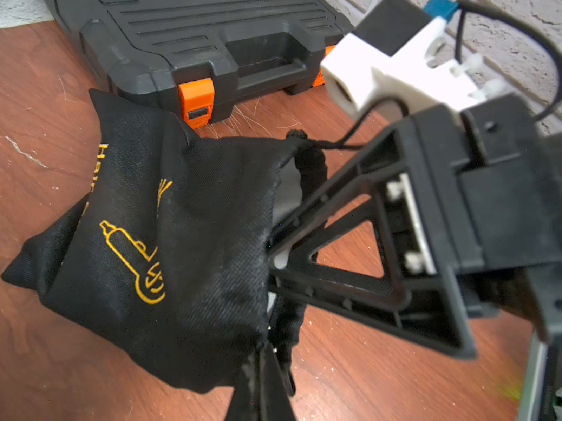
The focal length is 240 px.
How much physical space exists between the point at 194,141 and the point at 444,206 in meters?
0.16

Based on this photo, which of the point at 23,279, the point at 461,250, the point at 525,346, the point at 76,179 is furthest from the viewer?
the point at 525,346

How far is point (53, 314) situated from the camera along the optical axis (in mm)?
170

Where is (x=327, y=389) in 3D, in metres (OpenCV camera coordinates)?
(0.041, 0.153, 0.215)

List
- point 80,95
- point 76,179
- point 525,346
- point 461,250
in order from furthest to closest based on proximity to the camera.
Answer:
point 525,346
point 80,95
point 76,179
point 461,250

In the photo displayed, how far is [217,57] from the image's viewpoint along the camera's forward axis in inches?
9.83

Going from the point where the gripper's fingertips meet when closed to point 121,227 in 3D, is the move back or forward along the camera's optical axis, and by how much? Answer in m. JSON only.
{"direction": "forward", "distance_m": 0.065}

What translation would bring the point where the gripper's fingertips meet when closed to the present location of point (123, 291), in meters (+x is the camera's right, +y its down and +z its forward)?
(-0.092, -0.005, 0.048)

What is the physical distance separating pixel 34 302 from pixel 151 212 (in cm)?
11.9

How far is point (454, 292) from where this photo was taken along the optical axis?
77 millimetres

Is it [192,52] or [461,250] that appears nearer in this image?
[461,250]

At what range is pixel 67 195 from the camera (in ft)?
0.70

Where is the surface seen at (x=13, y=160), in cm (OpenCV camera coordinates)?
(-26.2, -4.6, 21.0)

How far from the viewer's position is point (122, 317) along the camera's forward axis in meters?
0.14

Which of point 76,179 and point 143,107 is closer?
point 143,107

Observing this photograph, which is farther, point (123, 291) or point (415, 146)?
point (123, 291)

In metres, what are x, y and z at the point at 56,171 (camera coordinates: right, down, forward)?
(-0.225, -0.037, 0.219)

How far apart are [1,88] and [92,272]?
0.27m

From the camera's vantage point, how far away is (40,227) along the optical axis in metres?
0.19

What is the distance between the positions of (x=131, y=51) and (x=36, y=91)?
14.5cm

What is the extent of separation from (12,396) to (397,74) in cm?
30.4

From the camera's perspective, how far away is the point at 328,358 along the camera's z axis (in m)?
0.23

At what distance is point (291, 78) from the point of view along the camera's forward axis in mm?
336

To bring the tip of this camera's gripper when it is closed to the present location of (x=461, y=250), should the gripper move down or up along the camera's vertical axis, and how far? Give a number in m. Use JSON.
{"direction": "up", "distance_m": 0.042}

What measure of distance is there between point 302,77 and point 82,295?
0.35 metres

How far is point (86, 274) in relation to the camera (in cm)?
14.2

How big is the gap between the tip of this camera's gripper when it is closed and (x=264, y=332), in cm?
0.7
